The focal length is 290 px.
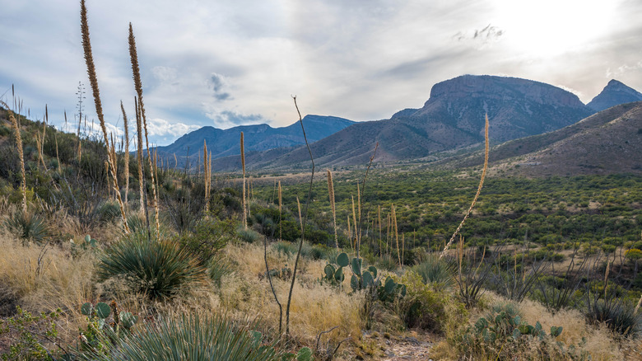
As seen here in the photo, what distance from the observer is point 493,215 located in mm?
25375

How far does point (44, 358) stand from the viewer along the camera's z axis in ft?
7.83

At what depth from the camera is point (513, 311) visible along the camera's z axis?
4.54 m

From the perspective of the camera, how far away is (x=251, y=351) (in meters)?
2.28

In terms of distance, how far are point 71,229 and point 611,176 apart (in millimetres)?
62379

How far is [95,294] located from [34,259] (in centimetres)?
149

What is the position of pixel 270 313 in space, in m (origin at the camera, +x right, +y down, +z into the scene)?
(-0.67, 1.76, 3.81)

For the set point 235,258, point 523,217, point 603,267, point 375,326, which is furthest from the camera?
point 523,217

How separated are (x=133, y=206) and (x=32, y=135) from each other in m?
12.0

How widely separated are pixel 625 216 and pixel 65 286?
32976 millimetres

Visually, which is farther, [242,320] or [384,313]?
[384,313]

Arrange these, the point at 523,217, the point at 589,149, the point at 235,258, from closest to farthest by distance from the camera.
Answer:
the point at 235,258
the point at 523,217
the point at 589,149

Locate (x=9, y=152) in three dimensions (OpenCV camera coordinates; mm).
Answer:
(-12319, -1090, 11391)

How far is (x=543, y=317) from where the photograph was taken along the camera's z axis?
532 cm

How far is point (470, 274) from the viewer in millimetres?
6047

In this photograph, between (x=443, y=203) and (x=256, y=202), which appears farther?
(x=443, y=203)

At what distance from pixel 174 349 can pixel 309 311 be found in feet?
7.46

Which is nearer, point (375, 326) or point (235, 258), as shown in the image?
point (375, 326)

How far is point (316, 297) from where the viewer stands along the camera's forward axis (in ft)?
14.9

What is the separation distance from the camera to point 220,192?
12.3 m

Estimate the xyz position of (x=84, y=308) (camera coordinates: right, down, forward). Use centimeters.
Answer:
(-226, 122, 275)

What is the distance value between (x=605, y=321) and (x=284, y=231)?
10307 millimetres

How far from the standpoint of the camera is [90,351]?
91.7 inches
